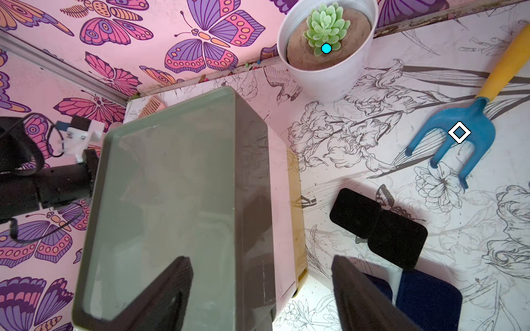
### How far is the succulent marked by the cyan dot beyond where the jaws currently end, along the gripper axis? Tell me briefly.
22.3 centimetres in the pointing direction.

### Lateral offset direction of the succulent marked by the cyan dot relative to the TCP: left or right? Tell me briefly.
I'd say right.

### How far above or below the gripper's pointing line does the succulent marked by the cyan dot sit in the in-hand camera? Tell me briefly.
That's 10.4 centimetres up, gripper frame.

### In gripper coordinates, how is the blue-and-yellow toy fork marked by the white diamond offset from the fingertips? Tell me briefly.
26.6 centimetres to the right, 1.0 centimetres up and 18.1 centimetres forward, relative to the hand.

